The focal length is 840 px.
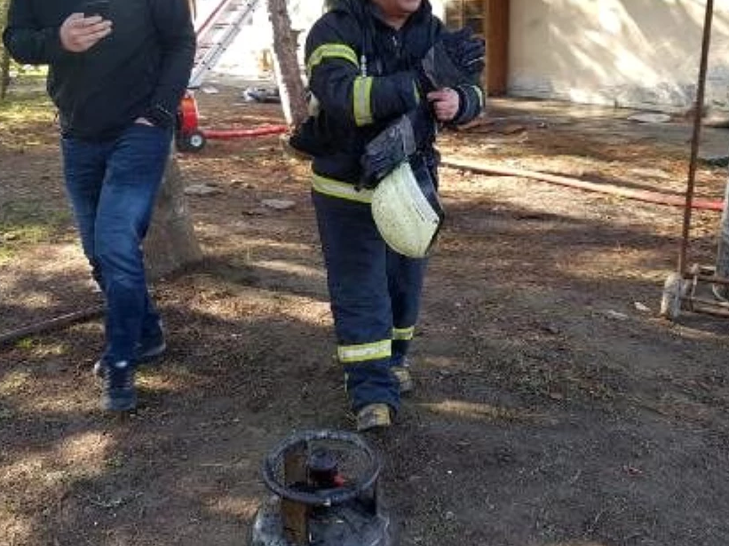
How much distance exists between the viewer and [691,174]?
13.5 feet

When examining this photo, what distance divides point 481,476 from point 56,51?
7.32 ft

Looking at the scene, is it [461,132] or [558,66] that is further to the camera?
[558,66]

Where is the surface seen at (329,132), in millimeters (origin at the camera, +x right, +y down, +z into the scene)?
(-118, -480, 2875)

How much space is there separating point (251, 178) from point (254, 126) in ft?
9.98

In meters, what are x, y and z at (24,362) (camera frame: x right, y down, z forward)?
(-1.58, 0.41, 3.99)

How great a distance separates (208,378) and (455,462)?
1.24 meters

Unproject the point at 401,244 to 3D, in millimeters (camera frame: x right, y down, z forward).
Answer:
(125, -95, 2808)

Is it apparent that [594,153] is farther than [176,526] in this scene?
Yes

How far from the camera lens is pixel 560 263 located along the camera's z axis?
16.9 ft

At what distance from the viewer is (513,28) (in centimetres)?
1251

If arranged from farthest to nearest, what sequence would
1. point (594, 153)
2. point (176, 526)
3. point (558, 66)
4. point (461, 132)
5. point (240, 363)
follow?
point (558, 66) > point (461, 132) > point (594, 153) > point (240, 363) > point (176, 526)

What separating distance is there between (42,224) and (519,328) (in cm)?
383

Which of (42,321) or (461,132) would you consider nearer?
(42,321)

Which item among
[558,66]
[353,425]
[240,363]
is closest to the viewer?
[353,425]

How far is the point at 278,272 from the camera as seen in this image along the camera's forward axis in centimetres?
505

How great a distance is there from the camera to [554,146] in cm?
881

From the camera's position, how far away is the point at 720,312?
13.5 ft

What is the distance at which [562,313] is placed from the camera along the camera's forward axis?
14.2ft

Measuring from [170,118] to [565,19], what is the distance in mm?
9638

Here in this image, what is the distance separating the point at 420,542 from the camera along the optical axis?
264 cm

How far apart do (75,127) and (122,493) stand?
142 centimetres

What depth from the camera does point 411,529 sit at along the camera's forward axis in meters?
2.70
